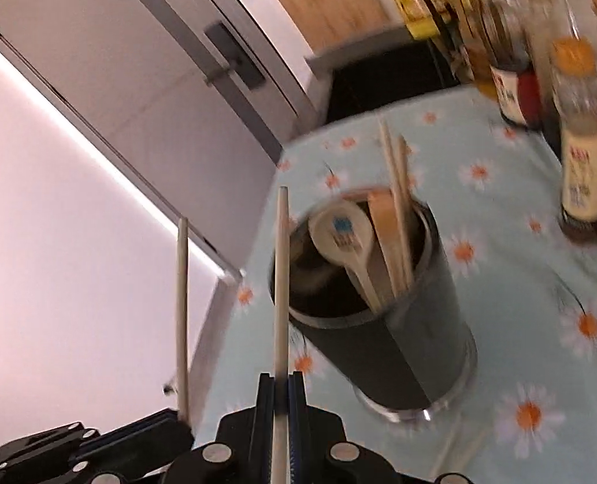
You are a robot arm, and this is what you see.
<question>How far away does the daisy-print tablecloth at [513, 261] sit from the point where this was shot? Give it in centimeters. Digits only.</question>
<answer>31.2</answer>
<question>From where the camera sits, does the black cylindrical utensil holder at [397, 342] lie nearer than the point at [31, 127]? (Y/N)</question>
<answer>Y</answer>
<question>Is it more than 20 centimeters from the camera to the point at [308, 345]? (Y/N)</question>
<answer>Y</answer>
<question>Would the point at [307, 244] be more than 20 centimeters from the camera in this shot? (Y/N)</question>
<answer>Y</answer>
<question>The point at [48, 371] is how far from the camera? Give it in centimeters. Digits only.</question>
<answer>104.2</answer>
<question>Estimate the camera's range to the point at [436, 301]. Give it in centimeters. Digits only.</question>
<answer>18.4</answer>
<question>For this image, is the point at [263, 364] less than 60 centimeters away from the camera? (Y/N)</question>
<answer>Y</answer>
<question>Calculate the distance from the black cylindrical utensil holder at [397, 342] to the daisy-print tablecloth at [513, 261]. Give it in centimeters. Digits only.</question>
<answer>21.4</answer>
